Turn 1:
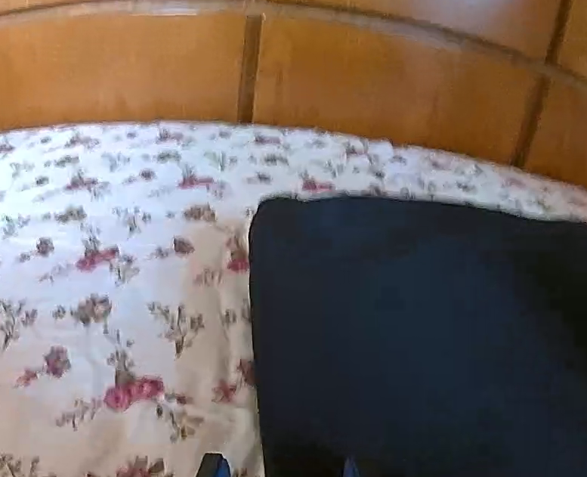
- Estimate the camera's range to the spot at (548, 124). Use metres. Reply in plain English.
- Depth: 0.565 meters.
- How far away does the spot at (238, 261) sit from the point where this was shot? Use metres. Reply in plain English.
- Roughly 0.275 meters from the viewpoint.
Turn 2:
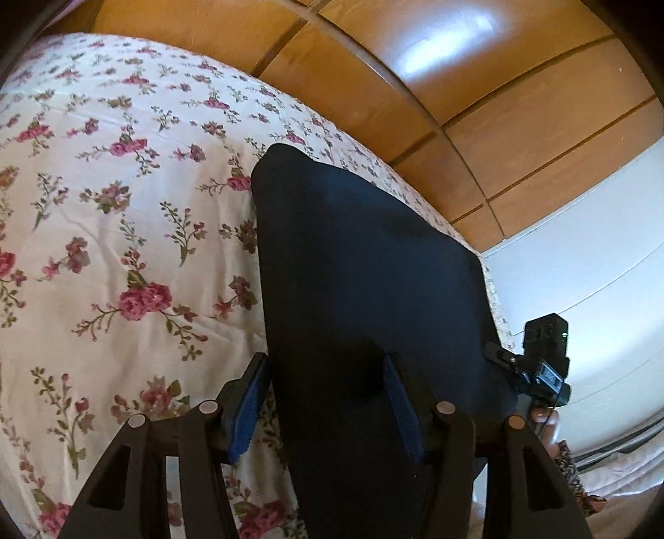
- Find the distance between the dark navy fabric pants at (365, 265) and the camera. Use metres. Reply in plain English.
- Roughly 0.155 meters.
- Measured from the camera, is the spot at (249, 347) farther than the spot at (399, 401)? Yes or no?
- yes
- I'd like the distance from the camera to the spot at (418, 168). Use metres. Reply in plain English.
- The camera is 0.562 meters from the spot at (418, 168).
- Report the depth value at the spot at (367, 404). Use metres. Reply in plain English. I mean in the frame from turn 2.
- Depth: 0.117 meters.
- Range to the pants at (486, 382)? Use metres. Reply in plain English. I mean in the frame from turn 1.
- That's 0.184 meters.
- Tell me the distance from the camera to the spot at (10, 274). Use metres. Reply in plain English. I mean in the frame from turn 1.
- I'd say 0.245 meters.
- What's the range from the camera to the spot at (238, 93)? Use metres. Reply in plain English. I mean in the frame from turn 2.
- It's about 0.231 meters away.
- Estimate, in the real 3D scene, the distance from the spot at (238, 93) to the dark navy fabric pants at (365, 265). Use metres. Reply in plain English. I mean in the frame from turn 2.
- About 0.271 meters, straight-line.
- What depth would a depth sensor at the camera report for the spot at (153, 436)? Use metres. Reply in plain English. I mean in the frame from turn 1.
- It's roughly 0.159 meters from the lens.
